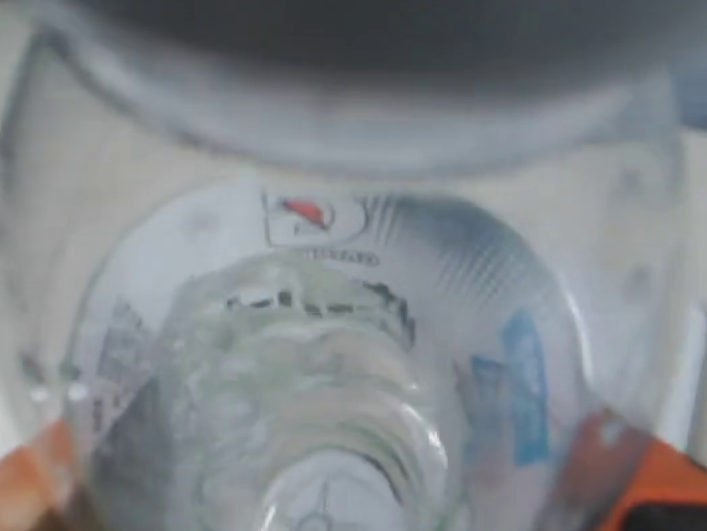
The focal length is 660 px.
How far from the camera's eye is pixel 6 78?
65.3 cm

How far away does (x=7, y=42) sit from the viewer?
27.53 inches

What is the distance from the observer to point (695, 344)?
36.1 cm

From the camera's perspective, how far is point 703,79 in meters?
0.494

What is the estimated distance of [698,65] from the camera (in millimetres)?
489

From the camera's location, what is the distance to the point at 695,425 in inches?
13.23
